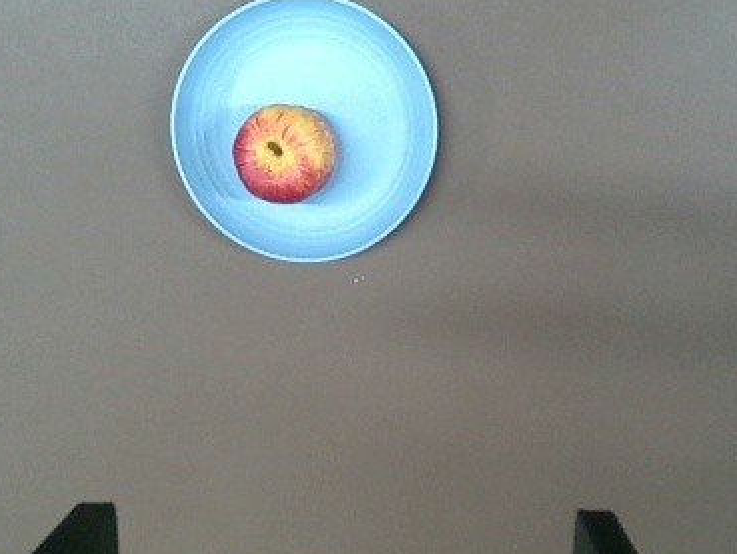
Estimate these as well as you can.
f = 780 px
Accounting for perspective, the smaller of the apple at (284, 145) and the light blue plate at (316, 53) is the apple.
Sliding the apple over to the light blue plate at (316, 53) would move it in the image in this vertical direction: up.
